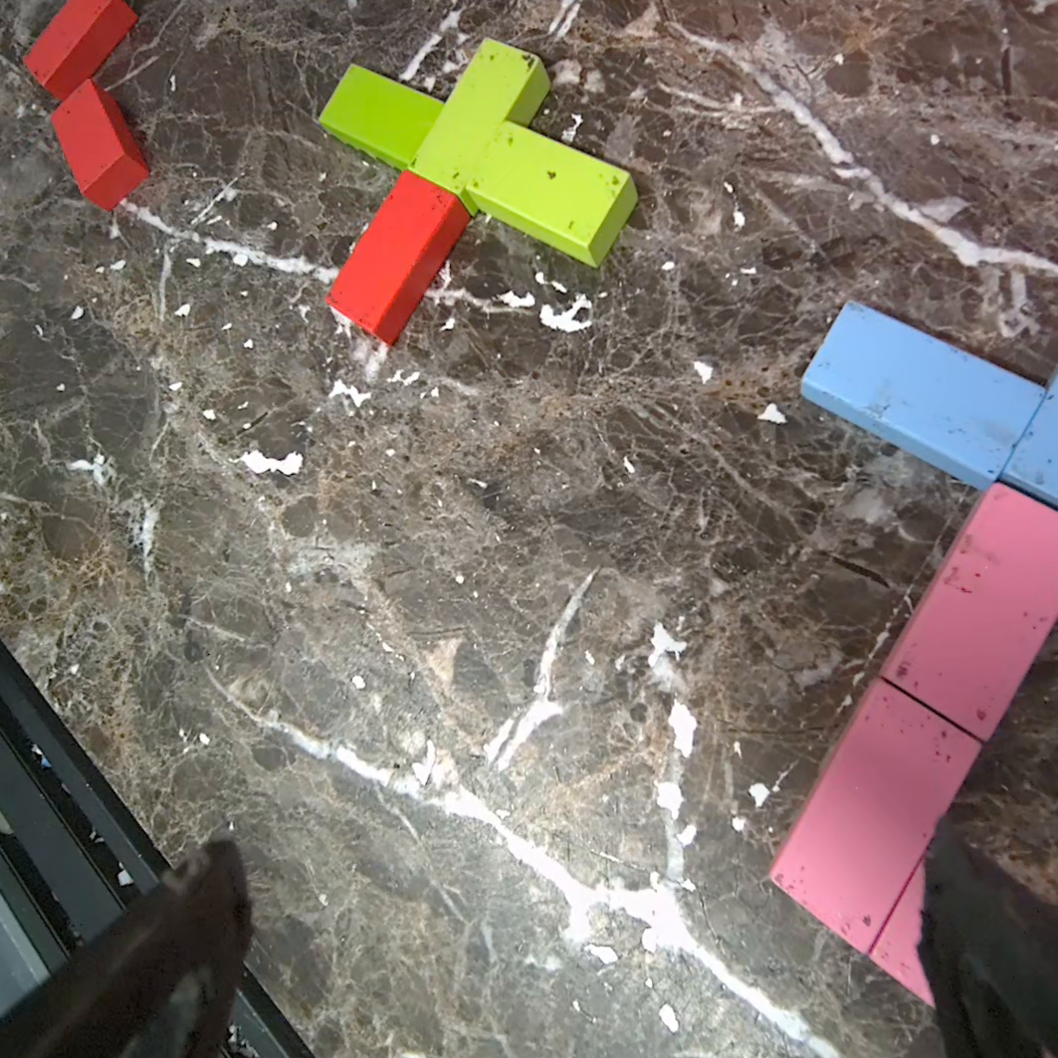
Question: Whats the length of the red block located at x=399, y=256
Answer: Roughly 0.06 m at its longest.

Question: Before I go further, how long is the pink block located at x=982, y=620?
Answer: About 0.06 m, I think.

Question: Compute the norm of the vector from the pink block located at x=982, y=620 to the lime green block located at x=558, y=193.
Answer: Just about 0.19 m.

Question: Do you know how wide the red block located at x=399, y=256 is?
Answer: Around 0.03 m, I'd say.

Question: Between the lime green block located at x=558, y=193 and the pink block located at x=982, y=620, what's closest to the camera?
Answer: It looks like the pink block is nearer.

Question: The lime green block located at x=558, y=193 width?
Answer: Looks like 0.03 m.

